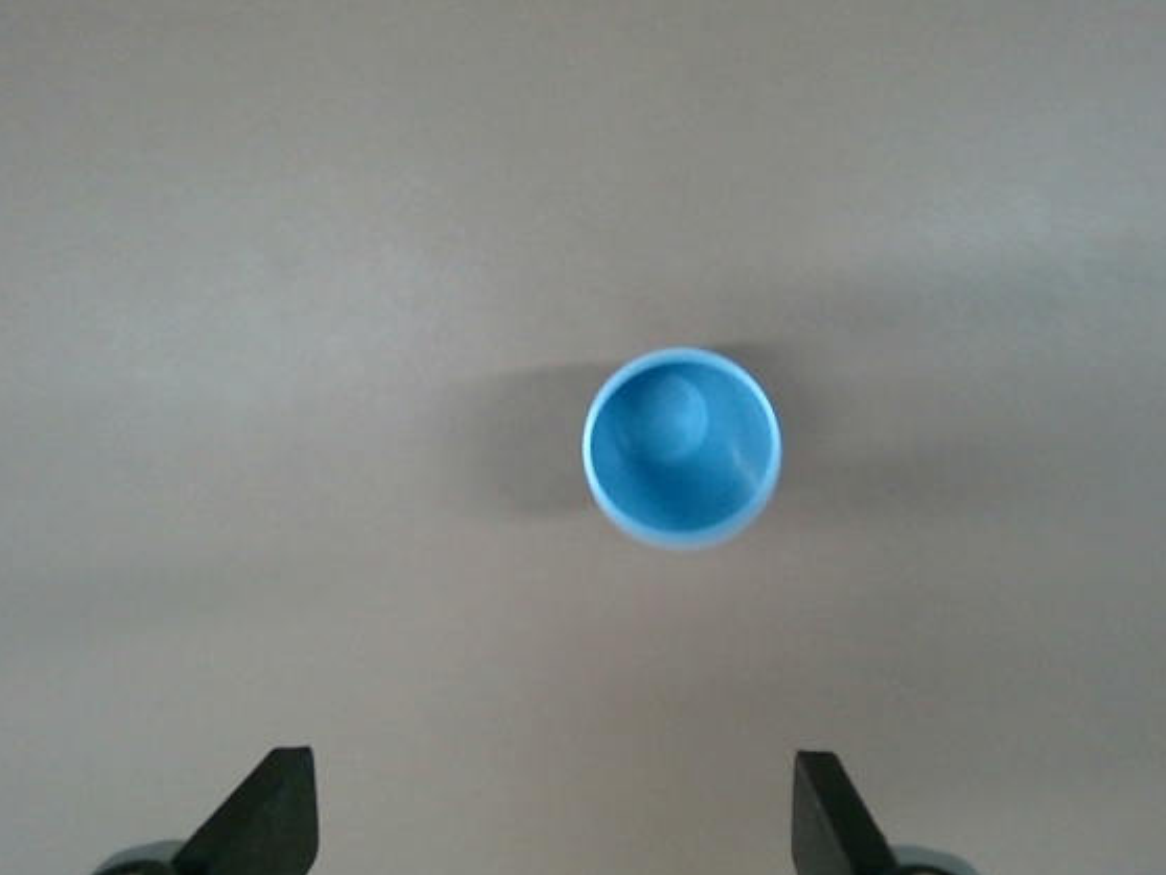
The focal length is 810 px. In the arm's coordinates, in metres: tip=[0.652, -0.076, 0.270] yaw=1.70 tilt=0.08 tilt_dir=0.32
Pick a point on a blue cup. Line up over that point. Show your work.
Blue cup: pixel (679, 425)
Spot straight below the gripper: (577, 526)
Gap right in the picture: about 0.054 m
Gap up in the picture: about 0.051 m
Picture right, in the arm's axes = (cos(yaw), sin(yaw)) = (cos(1.70), sin(1.70)) = (-0.129, 0.992)
Picture up, in the arm's axes = (-sin(yaw), cos(yaw)) = (-0.992, -0.129)
Move = gap right * picture right + gap up * picture up = 0.054 * (-0.129, 0.992) + 0.051 * (-0.992, -0.129) = (-0.058, 0.047) m
Goal = tip + move = (0.652, -0.076) + (-0.058, 0.047) = (0.594, -0.029) m
Length of the move = sqrt((-0.058)^2 + 0.047^2) = 0.075 m
Lined up to begin with (within 0.02 m)? 0.075 >= 0.02, so no
